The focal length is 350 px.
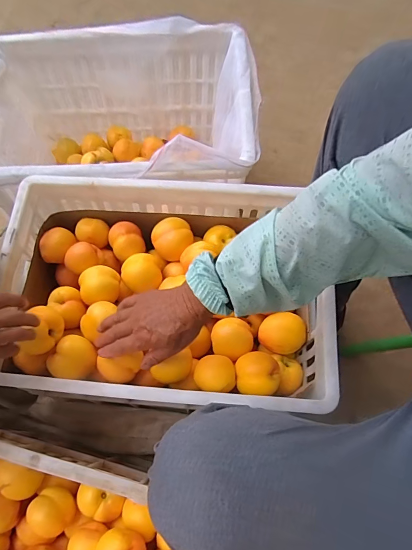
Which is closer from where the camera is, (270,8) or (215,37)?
(215,37)

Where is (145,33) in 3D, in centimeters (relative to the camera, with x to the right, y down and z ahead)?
(-12.3, -45.1, 74.1)

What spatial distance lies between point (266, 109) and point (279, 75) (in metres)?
0.156

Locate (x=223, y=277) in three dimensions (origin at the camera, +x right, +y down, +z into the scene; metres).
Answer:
(0.017, 0.007, 0.391)

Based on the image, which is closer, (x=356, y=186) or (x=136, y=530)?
(x=356, y=186)

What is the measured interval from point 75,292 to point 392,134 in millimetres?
487

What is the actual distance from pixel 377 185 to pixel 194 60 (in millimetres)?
623

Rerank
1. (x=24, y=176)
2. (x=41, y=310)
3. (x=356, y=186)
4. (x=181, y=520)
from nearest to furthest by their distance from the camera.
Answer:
1. (x=181, y=520)
2. (x=356, y=186)
3. (x=41, y=310)
4. (x=24, y=176)

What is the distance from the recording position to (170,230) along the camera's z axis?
60.7 centimetres

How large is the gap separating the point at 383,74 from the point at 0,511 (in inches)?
29.09

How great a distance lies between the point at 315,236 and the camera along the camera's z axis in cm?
35.6

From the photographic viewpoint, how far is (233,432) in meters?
0.272

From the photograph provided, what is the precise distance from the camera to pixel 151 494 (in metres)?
0.258

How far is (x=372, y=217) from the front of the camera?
1.084 feet

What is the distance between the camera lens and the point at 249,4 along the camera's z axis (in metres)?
1.337

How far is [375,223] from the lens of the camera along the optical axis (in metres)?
0.332

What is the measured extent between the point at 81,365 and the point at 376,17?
1455 millimetres

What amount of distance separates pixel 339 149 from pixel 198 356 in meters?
0.352

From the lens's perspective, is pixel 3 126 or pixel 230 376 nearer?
pixel 230 376

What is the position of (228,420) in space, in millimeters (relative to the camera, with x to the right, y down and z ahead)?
(19, 129, 289)

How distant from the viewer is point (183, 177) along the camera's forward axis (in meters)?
0.621

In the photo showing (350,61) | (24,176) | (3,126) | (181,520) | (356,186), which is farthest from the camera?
(350,61)

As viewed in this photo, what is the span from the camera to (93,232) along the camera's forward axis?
0.626m
